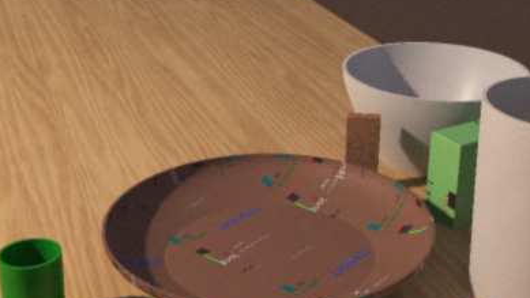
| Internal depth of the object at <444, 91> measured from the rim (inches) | 3 inches |
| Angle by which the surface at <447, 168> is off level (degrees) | 90° |
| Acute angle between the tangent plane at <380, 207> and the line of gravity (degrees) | 61° |
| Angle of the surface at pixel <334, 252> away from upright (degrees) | 90° |
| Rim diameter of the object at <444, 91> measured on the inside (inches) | 6 inches |
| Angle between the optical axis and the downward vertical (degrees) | 67° |
